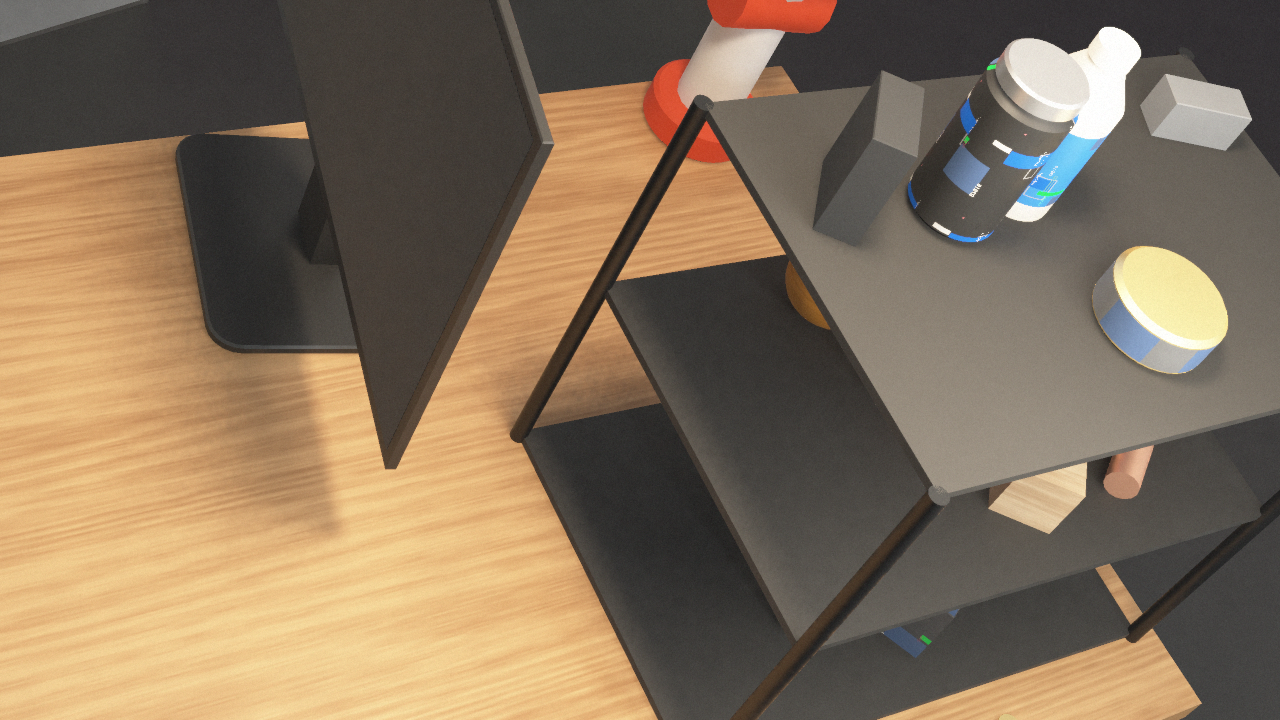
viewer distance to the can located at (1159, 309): 1.24 m
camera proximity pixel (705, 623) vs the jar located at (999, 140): the jar located at (999, 140)
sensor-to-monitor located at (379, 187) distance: 1.36 m
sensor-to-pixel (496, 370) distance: 1.57 m
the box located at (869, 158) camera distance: 1.17 m
